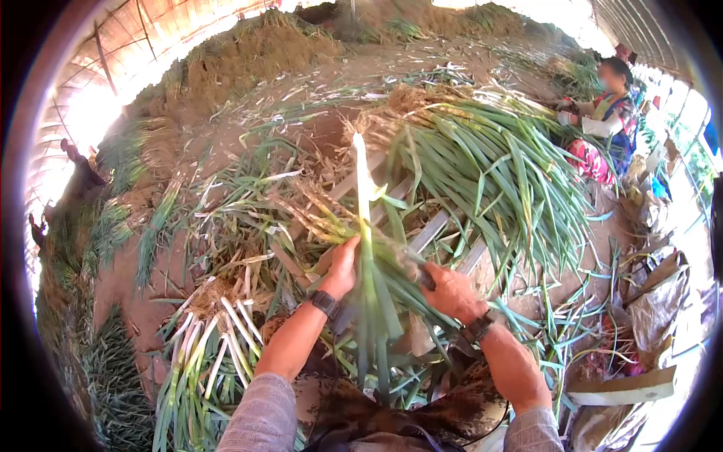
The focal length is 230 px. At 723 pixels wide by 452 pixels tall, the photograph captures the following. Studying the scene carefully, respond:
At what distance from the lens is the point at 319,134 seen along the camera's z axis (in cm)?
146.6

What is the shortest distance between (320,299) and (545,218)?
2.286 ft

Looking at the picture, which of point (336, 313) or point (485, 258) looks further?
point (485, 258)

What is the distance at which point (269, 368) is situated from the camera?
0.324 meters

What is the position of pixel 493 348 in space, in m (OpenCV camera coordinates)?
(0.203, 0.207, 0.330)

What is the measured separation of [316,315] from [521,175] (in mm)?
643

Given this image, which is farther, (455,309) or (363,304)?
(363,304)

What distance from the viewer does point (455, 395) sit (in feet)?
1.273

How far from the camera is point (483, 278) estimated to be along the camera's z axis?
3.103ft

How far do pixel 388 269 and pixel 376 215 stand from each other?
0.196 meters

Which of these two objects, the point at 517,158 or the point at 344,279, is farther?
the point at 517,158

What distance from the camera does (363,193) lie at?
1.851ft

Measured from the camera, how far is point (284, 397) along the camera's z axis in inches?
9.97

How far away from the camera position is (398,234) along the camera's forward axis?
0.704 meters

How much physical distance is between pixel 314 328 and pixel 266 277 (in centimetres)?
65.2

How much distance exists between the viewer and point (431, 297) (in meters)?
0.426

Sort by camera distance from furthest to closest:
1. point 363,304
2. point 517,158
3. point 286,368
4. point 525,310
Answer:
point 525,310 → point 517,158 → point 363,304 → point 286,368

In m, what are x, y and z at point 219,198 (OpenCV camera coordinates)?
(-1.042, -0.207, 1.253)

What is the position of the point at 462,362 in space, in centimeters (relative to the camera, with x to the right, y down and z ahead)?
(25.8, 40.5, 58.6)

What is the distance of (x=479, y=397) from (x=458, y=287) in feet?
0.797

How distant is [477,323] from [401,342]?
0.246 m

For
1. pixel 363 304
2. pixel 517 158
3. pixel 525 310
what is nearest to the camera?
pixel 363 304

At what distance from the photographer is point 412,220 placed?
1097 mm
